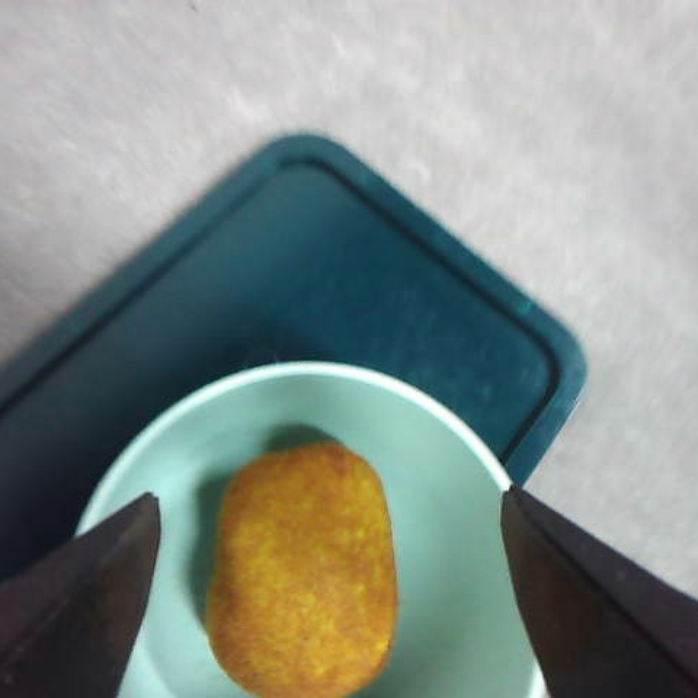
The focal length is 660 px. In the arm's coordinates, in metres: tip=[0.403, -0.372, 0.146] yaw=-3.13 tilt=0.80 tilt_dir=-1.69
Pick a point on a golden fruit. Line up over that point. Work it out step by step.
Golden fruit: at (304, 569)
Spot straight below the gripper: (305, 557)
Error right in the image ≈ 0.000 m
Error up in the image ≈ -0.003 m
Image right, in the arm's axes = (cos(yaw), sin(yaw)) = (cos(-3.13), sin(-3.13)) = (-1.000, -0.012)
Image up, in the arm's axes = (-sin(yaw), cos(yaw)) = (0.012, -1.000)
Move = error right × image right + error up × image up = 0.000 × (-1.000, -0.012) + (-0.003) × (0.012, -1.000) = (0.000, 0.003) m
Target = tip + move = (0.403, -0.372) + (0.000, 0.003) = (0.403, -0.369) m
Distance to move = √(0.000² + 0.003²) = 0.003 m
Lined up to begin with (within 0.02 m)? 0.003 < 0.02, so yes
